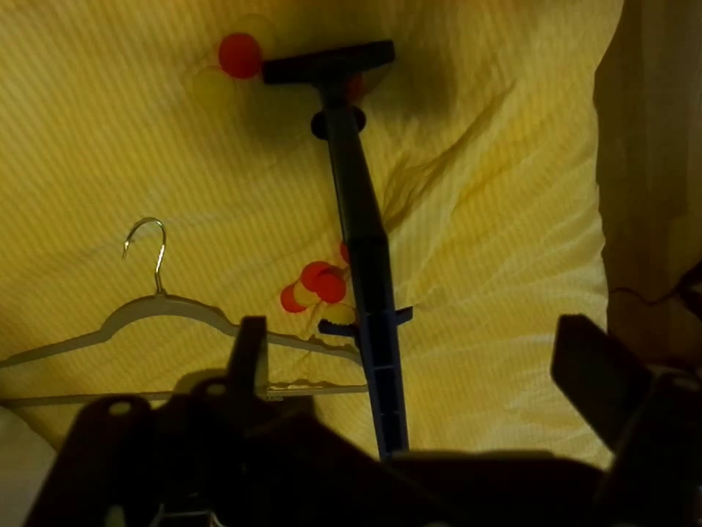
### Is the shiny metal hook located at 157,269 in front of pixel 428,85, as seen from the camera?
No

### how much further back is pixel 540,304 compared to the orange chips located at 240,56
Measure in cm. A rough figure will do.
About 19 centimetres

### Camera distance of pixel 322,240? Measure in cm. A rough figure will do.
About 50 centimetres

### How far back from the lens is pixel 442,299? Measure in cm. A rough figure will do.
About 54 centimetres

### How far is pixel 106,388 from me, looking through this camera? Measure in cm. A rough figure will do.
About 55 centimetres

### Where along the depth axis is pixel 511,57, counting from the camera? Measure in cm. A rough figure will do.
About 39 centimetres

